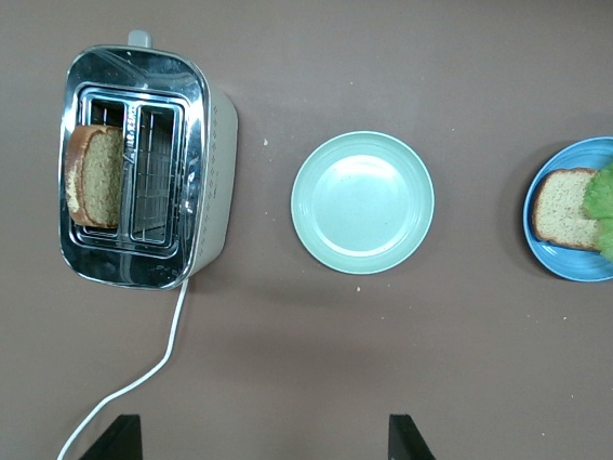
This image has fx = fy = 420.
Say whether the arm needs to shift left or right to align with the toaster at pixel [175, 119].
left
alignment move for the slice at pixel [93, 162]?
left: 0.187 m, then up: 0.140 m
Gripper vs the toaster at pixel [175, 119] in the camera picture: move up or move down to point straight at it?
up
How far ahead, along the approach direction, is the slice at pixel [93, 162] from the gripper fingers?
~0.259 m
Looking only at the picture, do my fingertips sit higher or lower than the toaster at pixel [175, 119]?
lower
